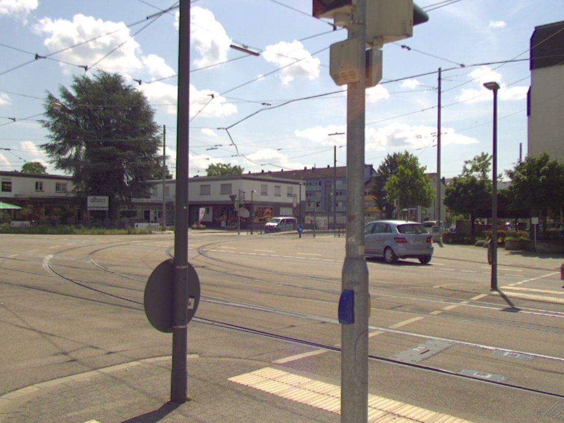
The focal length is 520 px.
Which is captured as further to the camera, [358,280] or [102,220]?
[102,220]

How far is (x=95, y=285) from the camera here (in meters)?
11.4

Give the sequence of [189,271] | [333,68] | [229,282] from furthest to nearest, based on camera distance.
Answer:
[189,271] > [229,282] > [333,68]

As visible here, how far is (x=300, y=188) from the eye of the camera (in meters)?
77.7

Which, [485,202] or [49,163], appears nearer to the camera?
[485,202]

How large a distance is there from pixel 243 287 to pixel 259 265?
566 centimetres

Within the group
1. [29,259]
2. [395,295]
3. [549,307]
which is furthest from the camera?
[29,259]

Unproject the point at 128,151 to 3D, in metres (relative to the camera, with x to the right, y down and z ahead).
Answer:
(-17.49, -6.60, 58.45)

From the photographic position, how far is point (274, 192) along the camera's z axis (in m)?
72.9

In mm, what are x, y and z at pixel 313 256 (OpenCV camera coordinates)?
(1364, 1887, 22440)

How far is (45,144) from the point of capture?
58.6 metres

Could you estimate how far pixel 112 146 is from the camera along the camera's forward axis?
60163mm

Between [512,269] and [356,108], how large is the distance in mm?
16377

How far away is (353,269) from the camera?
638 inches

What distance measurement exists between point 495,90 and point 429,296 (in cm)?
521

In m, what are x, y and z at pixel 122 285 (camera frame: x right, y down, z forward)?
(-3.56, 1.60, 11.52)

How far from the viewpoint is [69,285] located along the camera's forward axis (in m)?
11.4

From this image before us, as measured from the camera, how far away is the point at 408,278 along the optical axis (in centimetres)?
1403

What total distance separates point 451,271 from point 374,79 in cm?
1464

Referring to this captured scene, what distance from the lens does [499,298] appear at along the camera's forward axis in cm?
1047

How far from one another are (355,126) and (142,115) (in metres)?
64.1

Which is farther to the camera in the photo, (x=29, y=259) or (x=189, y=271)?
(x=29, y=259)

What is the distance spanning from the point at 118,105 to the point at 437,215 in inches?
1540
